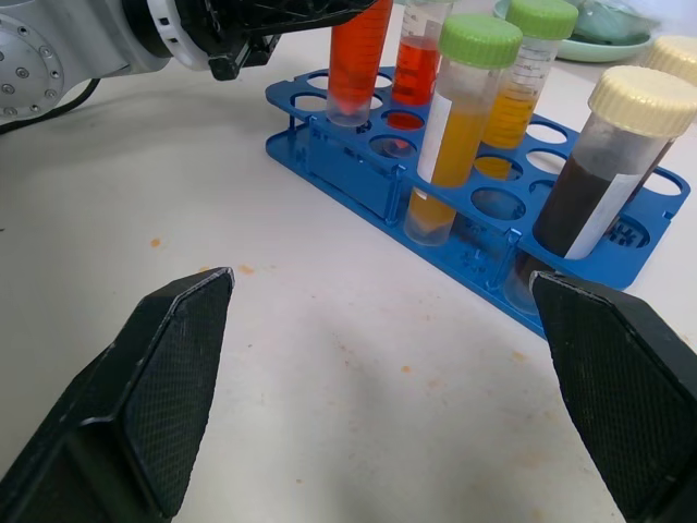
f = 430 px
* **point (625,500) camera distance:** 6.7 cm
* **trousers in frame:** false
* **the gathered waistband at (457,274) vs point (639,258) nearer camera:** not visible
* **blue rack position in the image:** (457,233)
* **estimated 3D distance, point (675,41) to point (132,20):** 27.0 cm
